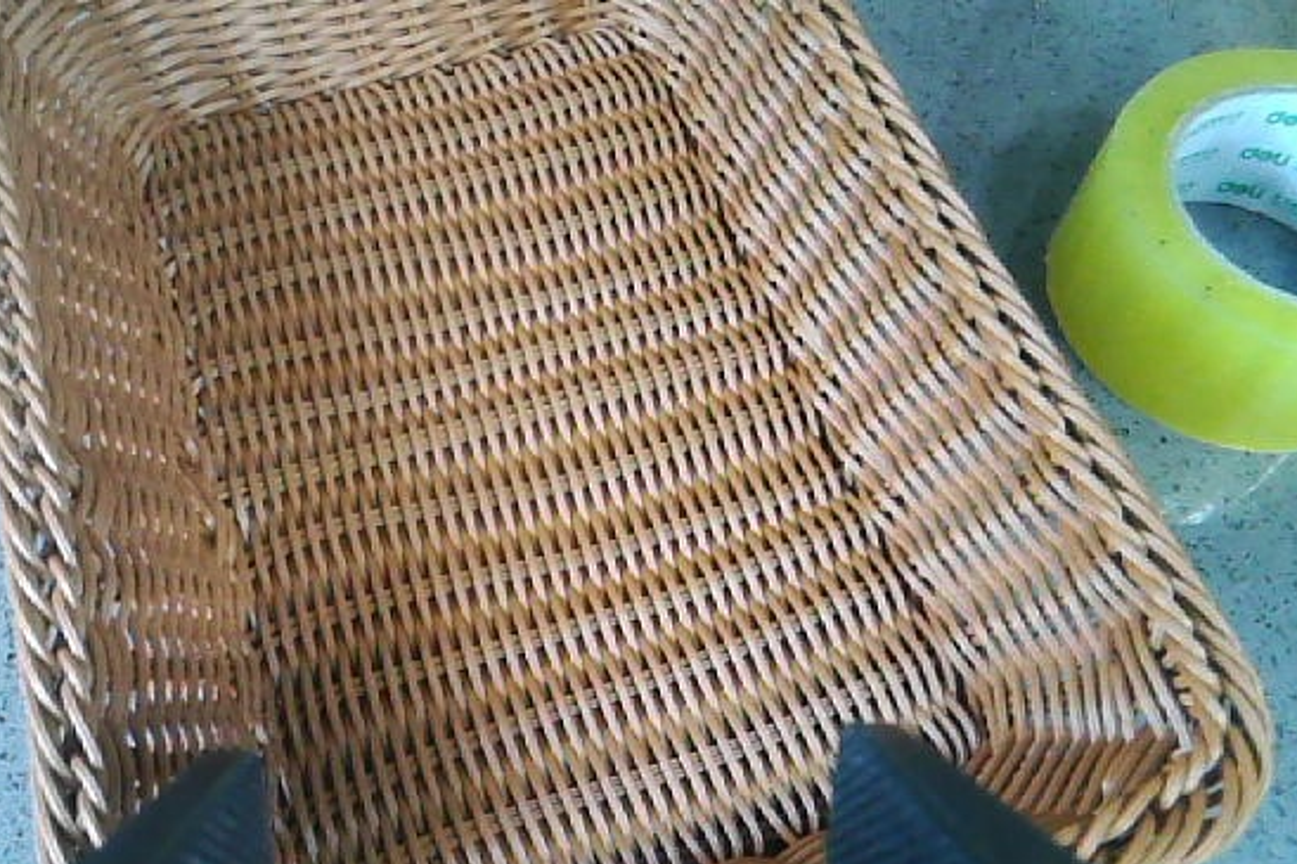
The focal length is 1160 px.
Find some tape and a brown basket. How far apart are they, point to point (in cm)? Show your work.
Tape: at (1201, 344), depth ~ 31.5 cm
Brown basket: at (533, 408), depth ~ 33.0 cm
Gap across the image ~ 18.1 cm
Depth gap = 33.0 - 31.5 = 1.5 cm
Straight-line distance = sqrt(gap across the image**2 + depth gap**2) = sqrt(18.1**2 + 1.5**2) = 18.2 cm
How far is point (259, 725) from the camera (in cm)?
28.7
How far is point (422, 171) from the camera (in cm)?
36.6
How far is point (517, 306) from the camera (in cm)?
34.4
